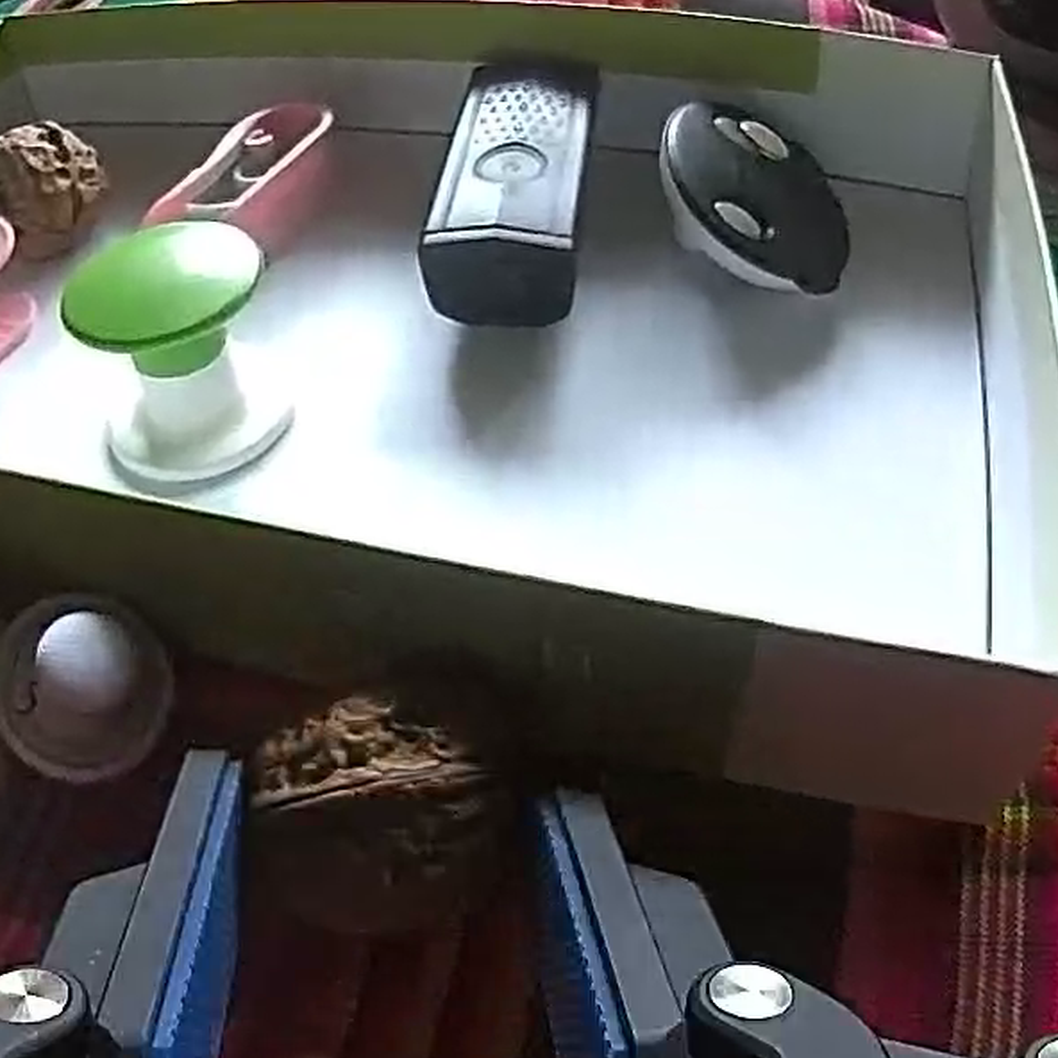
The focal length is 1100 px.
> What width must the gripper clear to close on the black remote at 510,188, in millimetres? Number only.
26
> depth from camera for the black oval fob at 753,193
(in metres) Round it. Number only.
0.18
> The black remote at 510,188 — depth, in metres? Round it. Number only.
0.19
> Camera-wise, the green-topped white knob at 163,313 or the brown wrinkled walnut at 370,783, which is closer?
brown wrinkled walnut
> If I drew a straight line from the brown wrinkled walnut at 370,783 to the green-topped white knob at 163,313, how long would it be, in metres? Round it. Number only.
0.08
